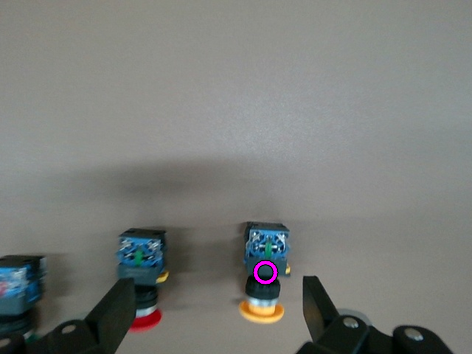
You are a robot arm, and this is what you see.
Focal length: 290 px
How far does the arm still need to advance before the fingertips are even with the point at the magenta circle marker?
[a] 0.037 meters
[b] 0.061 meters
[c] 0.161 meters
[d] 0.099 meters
[b] 0.061 meters
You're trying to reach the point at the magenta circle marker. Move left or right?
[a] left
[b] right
[b] right
